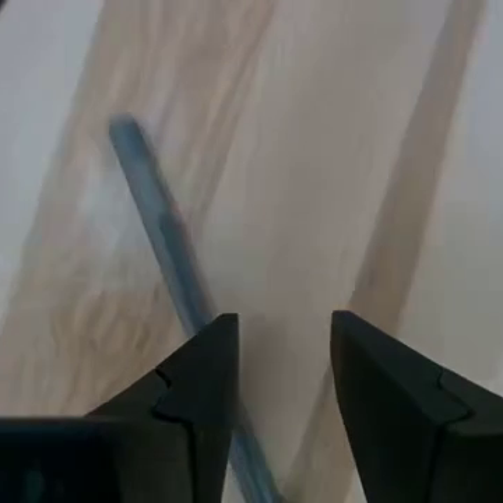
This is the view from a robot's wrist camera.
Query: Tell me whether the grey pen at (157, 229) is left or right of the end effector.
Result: Pretty sure it's left.
